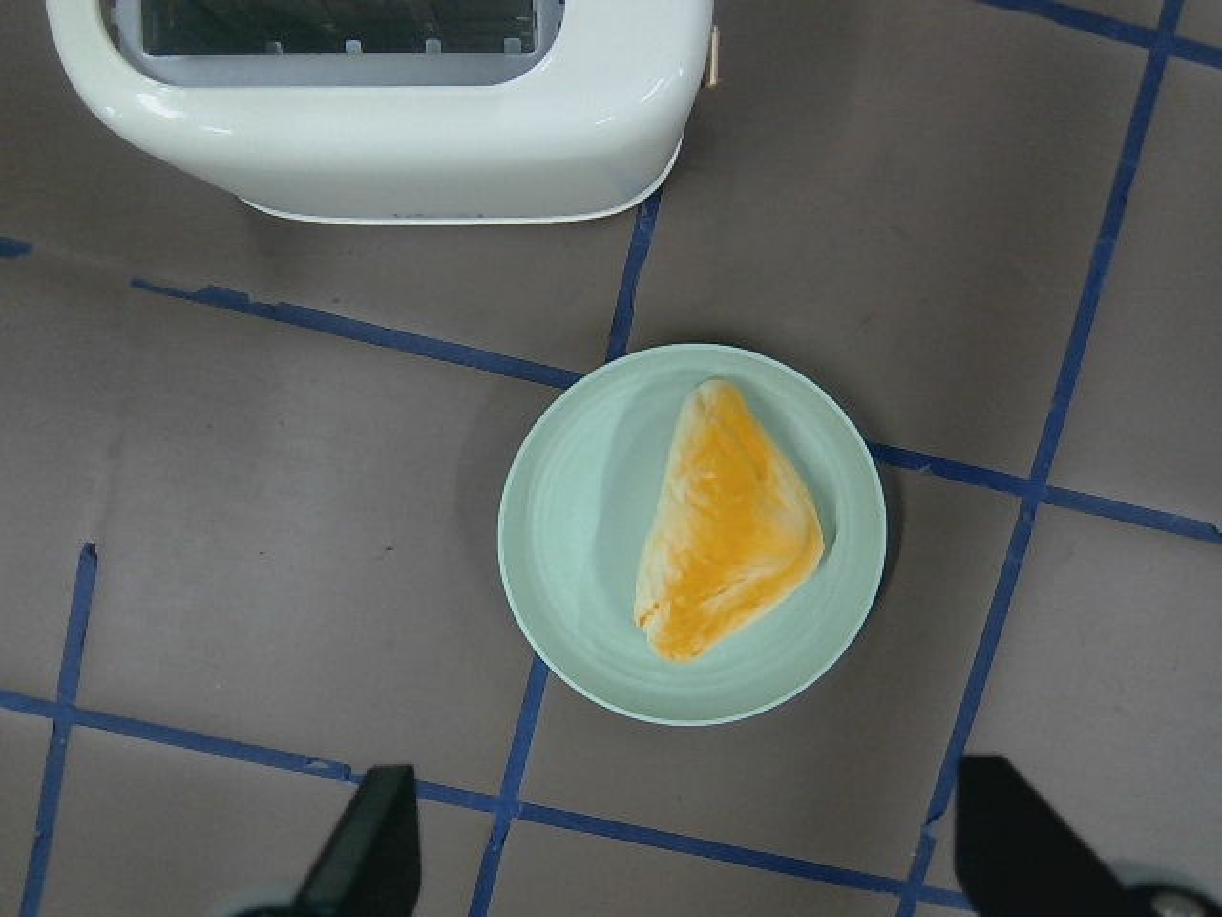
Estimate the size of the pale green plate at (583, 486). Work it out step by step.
Real span ≈ 19.9 cm
Edges: (499, 534), (884, 534)
Apparent span = 884 - 499 = 385 px
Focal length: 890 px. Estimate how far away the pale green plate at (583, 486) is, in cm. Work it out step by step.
Depth = focal length * real span / apparent span = 890 * 19.9 / 385 = 46.0 cm
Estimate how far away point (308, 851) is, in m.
0.493
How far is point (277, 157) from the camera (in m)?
0.303
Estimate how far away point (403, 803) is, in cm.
13.8
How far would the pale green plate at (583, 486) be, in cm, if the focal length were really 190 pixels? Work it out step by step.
Depth = focal length * real span / apparent span = 190 * 19.9 / 385 = 9.8 cm
